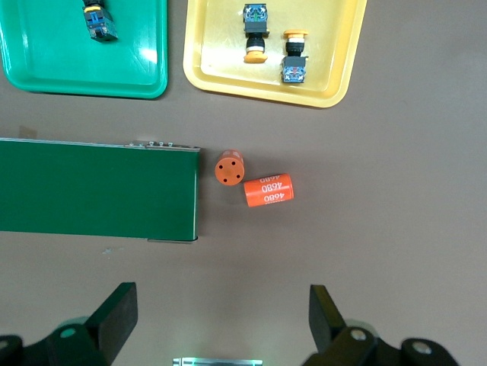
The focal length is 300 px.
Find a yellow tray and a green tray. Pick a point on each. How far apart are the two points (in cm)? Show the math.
Yellow tray: at (215, 68), depth ≈ 48.7 cm
Green tray: at (51, 55), depth ≈ 47.4 cm
Offset in the image plane ≈ 26.7 cm
Depth offset = 48.7 − 47.4 = 1.3 cm
Total distance = √(offset in the image plane² + depth offset²) = √(26.7² + 1.3²) = 26.7 cm
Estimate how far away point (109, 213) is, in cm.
47.6
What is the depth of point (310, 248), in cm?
58.0
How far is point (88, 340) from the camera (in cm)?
10.3
